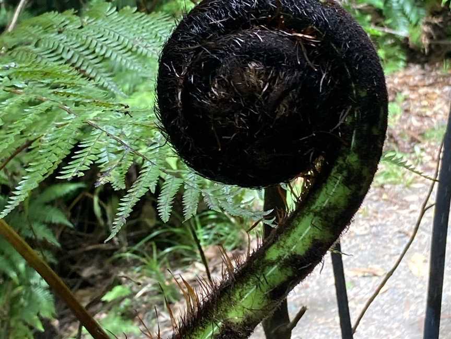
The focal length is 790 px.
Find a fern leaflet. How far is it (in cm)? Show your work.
Position in the image: (168, 196)
Edges: (162, 219), (174, 176)
Apparent size = sqrt((174 - 162)^2 + (219 - 176)^2) = 45 px
Physical size: about 3.1 cm
Distance = focal length * physical size / apparent size = 790 * 3.1 / 45 = 54.4 cm
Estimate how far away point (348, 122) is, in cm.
38.9
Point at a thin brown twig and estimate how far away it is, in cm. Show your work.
Position in the image: (405, 248)
Edges: (354, 331), (441, 143)
Apparent size = sqrt((441 - 354)^2 + (331 - 143)^2) = 207 px
Physical size: about 16.4 cm
Distance = focal length * physical size / apparent size = 790 * 16.4 / 207 = 62.6 cm
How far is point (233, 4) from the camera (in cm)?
40.7
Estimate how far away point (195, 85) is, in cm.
40.7
